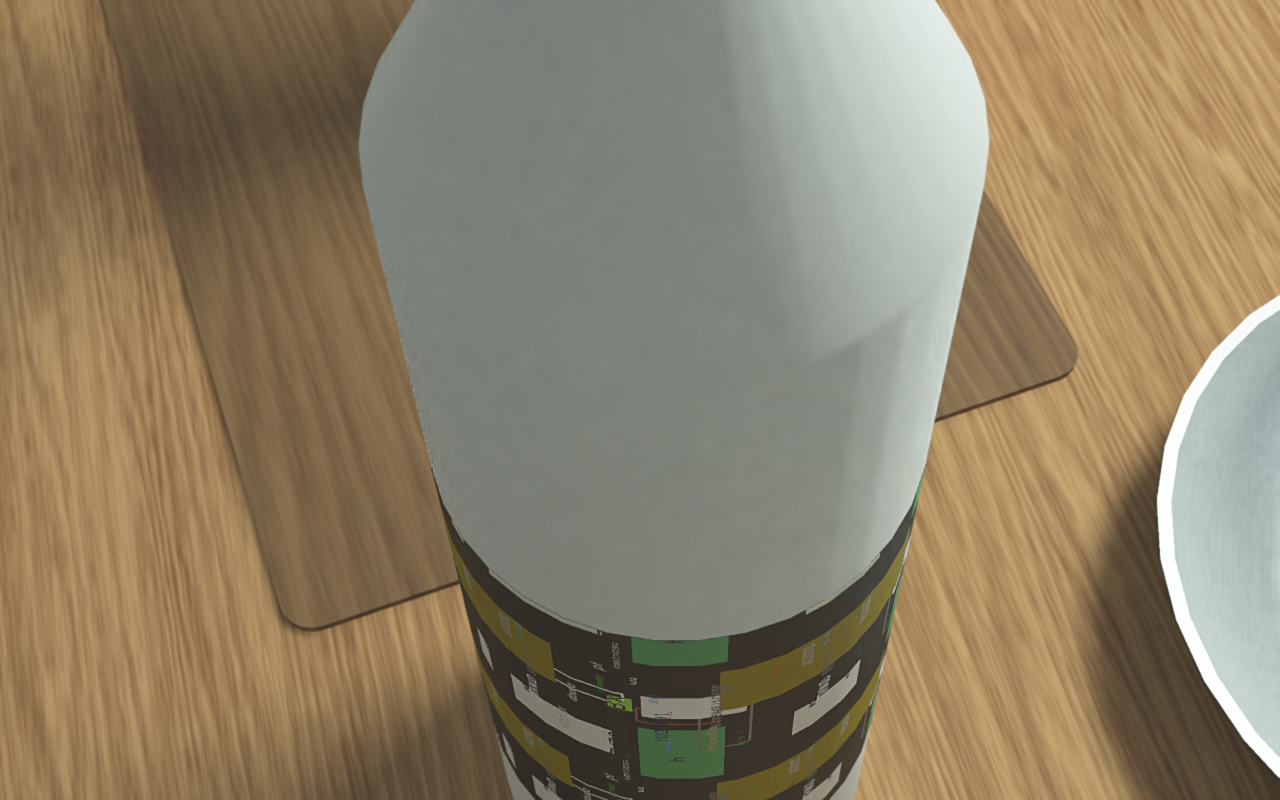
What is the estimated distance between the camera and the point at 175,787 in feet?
1.488

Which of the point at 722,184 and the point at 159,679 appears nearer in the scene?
the point at 722,184

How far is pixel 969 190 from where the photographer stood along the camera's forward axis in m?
0.248

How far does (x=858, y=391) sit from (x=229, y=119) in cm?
35.8

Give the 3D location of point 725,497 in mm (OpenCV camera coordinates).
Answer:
(12, 14, 262)

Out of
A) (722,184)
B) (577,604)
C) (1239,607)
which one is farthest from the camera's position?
(1239,607)

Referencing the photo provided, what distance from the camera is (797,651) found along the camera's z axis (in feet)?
1.041

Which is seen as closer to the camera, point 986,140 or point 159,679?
point 986,140

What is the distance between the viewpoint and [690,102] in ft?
0.712

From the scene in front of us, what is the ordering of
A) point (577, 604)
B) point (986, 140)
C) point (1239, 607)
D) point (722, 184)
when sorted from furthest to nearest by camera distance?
point (1239, 607), point (577, 604), point (986, 140), point (722, 184)

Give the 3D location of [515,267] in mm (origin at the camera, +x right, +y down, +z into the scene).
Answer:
(-16, -17, 234)

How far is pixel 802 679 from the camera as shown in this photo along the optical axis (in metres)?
0.330

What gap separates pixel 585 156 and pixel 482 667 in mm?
177

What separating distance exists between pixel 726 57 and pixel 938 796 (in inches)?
10.88

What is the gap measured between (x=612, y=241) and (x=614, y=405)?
25 millimetres

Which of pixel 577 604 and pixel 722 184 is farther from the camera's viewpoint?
pixel 577 604

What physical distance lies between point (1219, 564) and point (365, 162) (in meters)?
0.282

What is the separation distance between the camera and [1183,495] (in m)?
0.454

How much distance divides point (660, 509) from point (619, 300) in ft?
0.144

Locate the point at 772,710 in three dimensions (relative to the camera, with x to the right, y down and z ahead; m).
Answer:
(0.024, 0.056, 0.335)

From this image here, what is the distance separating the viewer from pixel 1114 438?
1.636 ft

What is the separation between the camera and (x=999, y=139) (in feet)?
1.819

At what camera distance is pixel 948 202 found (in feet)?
0.800
